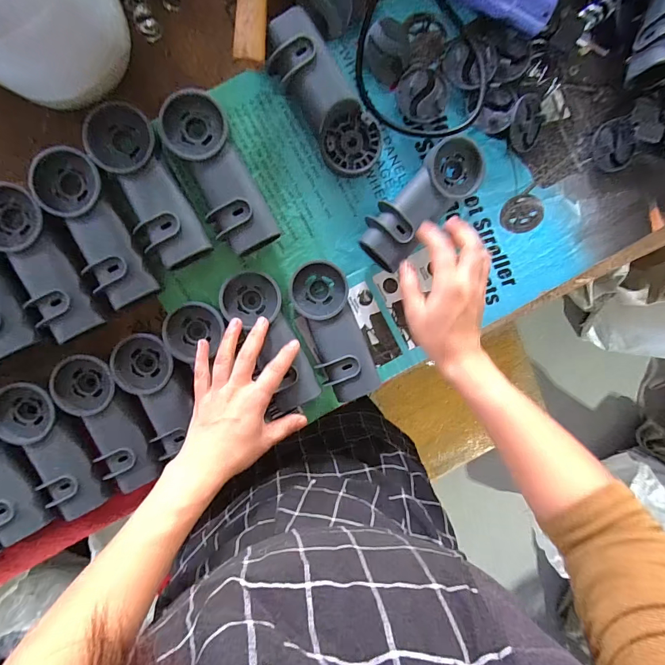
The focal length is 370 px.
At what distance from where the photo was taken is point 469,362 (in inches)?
13.67

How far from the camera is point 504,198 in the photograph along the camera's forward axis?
44.9cm

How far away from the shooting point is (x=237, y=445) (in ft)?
1.127

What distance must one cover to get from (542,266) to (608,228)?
101mm

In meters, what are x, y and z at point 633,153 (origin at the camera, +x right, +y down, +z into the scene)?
(0.372, -0.222, 0.454)

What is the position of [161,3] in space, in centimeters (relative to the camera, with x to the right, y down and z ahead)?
(-17.1, -33.0, 36.8)

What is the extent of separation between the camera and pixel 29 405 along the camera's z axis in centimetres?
41.0

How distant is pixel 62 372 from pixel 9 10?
0.314m

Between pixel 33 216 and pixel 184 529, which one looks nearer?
pixel 184 529

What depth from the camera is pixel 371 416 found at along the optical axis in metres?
0.618

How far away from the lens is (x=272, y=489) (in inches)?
16.31

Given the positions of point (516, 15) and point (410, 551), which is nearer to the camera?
point (410, 551)

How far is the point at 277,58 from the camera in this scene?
36.3 cm

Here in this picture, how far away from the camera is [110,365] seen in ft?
1.319

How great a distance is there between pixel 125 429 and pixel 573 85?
0.662 metres

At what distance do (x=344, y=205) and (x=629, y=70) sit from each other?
36.1 cm

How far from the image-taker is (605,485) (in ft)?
0.973

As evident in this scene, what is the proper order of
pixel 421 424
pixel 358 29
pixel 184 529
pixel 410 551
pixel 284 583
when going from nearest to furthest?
pixel 284 583
pixel 410 551
pixel 184 529
pixel 358 29
pixel 421 424

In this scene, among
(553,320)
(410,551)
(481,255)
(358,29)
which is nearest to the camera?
(410,551)

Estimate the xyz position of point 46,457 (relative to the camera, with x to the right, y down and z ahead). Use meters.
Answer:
(-0.318, 0.139, 0.408)

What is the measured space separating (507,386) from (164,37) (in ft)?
1.616

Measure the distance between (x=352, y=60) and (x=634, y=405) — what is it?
162.3 cm

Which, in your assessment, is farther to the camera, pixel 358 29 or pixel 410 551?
pixel 358 29
